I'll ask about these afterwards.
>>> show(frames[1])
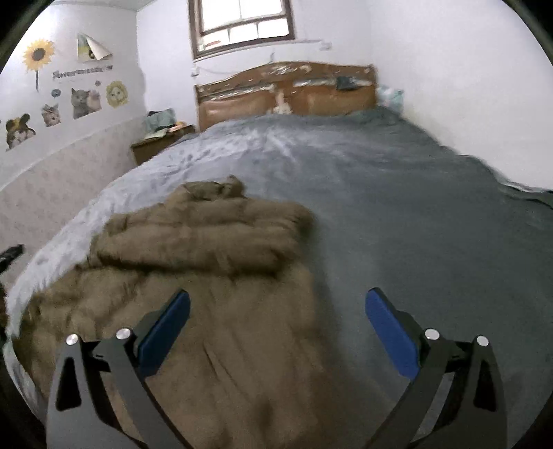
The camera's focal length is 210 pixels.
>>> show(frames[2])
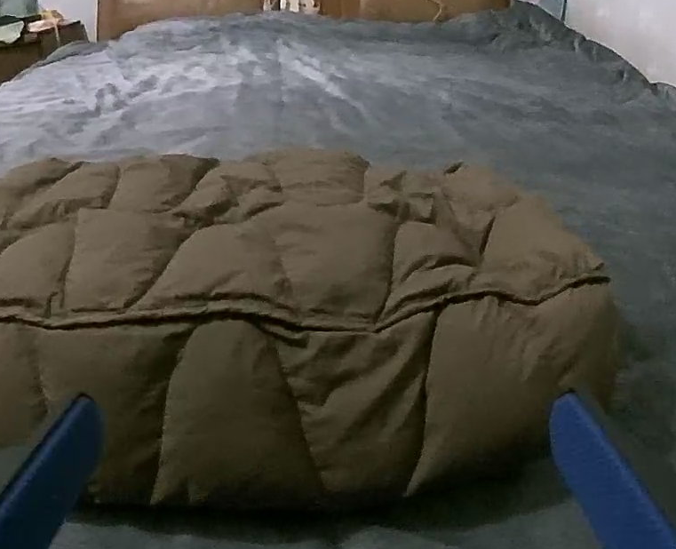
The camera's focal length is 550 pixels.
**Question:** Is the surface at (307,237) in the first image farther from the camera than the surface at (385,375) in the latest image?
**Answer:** Yep

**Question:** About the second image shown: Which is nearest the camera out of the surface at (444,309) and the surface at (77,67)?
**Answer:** The surface at (444,309)

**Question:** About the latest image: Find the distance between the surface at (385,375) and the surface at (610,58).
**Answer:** Approx. 152.2 cm

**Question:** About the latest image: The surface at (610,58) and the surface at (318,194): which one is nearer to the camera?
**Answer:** The surface at (318,194)

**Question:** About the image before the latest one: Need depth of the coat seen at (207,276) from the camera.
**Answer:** Approx. 27.1 cm

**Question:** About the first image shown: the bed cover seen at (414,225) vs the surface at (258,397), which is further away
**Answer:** The bed cover seen at (414,225)

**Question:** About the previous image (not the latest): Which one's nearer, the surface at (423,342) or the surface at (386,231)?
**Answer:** The surface at (423,342)

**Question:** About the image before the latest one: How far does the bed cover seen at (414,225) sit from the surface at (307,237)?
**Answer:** Approx. 22.1 cm

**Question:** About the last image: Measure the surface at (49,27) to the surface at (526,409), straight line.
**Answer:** Approx. 231.9 cm

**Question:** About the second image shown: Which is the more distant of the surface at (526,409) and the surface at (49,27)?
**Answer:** The surface at (49,27)

